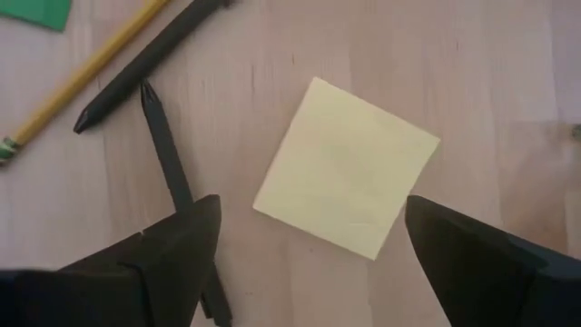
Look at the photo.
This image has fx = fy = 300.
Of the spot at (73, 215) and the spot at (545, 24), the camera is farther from the spot at (545, 24).
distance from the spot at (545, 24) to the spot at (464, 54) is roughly 6.3 centimeters
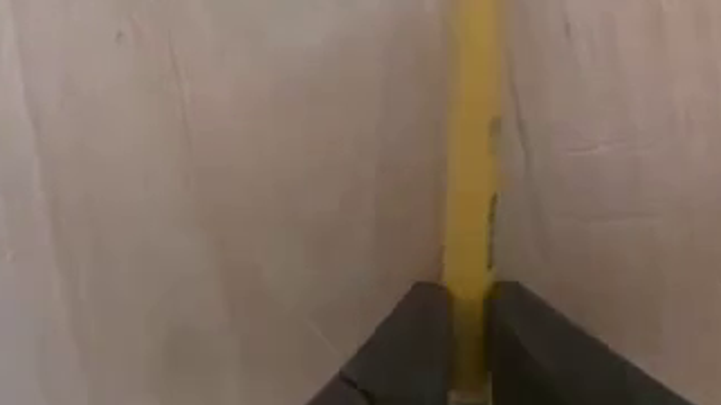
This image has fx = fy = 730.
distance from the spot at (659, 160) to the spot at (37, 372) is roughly 9.1 centimeters
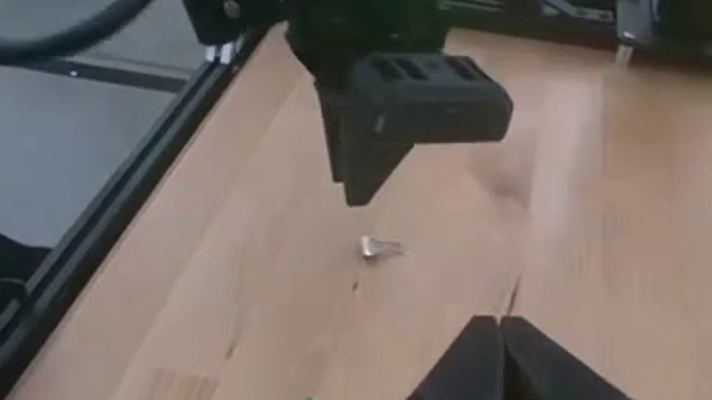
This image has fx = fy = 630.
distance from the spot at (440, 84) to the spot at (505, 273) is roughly 17.0 centimeters
